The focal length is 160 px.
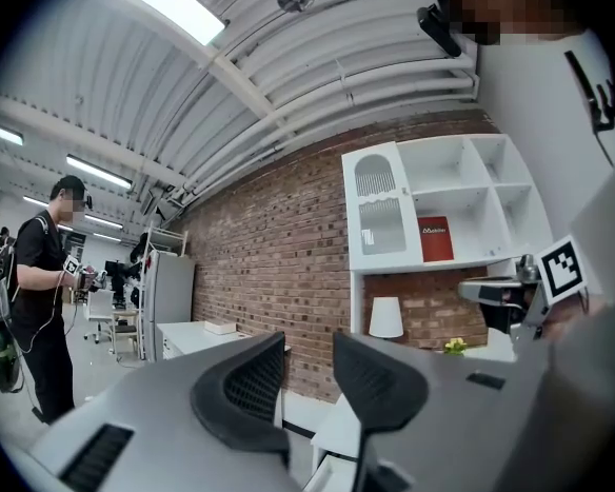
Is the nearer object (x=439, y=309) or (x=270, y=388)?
(x=270, y=388)

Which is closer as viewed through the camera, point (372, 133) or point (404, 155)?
point (404, 155)

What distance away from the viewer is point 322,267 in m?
1.094

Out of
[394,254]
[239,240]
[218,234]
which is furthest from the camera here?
[218,234]

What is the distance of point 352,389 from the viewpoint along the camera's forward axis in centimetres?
8.3

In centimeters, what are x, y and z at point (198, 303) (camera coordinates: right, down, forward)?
(-148.7, 77.5, 184.9)

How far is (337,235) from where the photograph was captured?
109.5 cm

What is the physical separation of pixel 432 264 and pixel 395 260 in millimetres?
153

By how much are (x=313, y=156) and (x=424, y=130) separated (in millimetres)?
985

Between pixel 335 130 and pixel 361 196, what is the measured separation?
1.024m

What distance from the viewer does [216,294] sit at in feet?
5.453

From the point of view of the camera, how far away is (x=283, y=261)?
1.270m

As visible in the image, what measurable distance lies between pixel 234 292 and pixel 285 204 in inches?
39.68

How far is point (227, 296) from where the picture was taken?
1.539 metres

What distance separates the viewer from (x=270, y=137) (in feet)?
4.416

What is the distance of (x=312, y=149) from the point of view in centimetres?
143.9

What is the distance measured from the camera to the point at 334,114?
114.8 cm

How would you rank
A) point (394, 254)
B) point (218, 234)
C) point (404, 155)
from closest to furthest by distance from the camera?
point (394, 254), point (404, 155), point (218, 234)

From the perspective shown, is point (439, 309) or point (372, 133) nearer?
point (439, 309)

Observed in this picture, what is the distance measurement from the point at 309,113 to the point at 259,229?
126.7cm

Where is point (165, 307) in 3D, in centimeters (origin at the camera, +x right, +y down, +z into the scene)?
(-174.4, 73.0, 150.1)

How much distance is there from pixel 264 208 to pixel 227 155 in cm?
93.2

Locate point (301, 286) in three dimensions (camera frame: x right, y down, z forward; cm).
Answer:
(-4.3, 29.3, 114.2)
